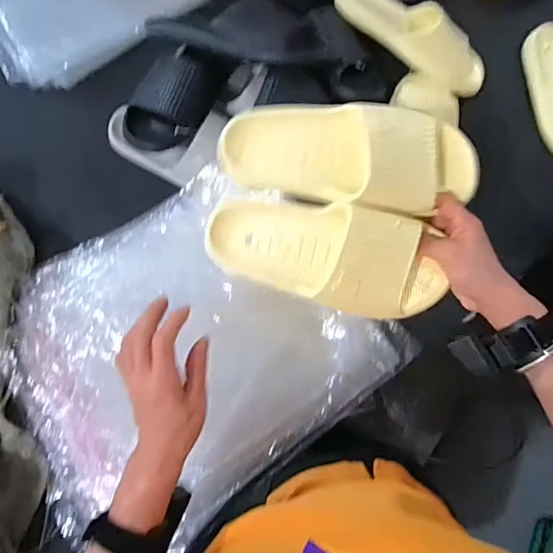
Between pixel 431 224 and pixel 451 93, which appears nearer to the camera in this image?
pixel 431 224

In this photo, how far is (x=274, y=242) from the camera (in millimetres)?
478

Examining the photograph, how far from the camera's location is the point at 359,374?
570mm

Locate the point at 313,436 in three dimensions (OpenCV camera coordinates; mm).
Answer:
(45, 195, 554)

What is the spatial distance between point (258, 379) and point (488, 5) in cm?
72.9

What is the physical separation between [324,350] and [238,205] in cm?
22.6

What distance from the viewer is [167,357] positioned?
1.250ft

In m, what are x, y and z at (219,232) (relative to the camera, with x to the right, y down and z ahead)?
(-0.060, -0.046, 0.478)

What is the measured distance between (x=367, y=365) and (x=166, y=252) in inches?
11.85

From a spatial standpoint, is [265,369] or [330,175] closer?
[330,175]

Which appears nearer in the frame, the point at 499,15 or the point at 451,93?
the point at 451,93

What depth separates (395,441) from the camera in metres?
1.05

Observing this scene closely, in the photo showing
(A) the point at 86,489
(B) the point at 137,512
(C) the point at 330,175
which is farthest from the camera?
(A) the point at 86,489

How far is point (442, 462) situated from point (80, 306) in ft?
2.53

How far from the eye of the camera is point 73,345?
573mm

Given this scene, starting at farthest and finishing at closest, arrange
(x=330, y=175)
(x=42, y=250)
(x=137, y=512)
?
(x=42, y=250) > (x=330, y=175) > (x=137, y=512)

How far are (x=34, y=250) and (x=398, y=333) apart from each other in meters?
0.51

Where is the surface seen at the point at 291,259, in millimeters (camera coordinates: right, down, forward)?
(16, -17, 476)

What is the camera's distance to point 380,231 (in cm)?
42.0

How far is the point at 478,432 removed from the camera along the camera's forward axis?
0.91 metres

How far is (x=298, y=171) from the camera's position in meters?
0.46

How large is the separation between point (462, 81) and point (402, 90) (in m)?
0.10

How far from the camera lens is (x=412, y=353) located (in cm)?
57.4
